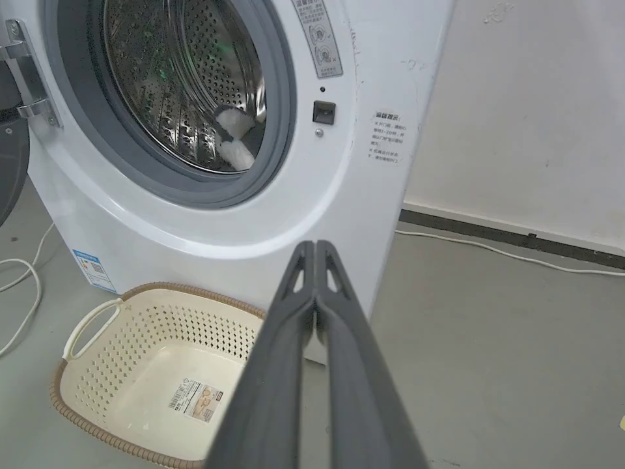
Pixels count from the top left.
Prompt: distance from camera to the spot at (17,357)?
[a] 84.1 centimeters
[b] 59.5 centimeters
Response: b

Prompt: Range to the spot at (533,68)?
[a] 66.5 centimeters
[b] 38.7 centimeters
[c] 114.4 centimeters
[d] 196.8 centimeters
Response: a

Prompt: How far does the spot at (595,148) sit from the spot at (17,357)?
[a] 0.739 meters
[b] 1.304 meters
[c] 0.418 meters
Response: b

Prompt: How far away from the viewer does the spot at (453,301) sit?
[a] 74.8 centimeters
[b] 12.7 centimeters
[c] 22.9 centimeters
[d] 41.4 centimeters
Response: a

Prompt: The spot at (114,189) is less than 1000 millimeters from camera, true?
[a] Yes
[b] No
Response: a

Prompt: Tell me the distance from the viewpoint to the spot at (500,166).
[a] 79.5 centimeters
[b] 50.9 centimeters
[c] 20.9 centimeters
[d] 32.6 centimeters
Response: a

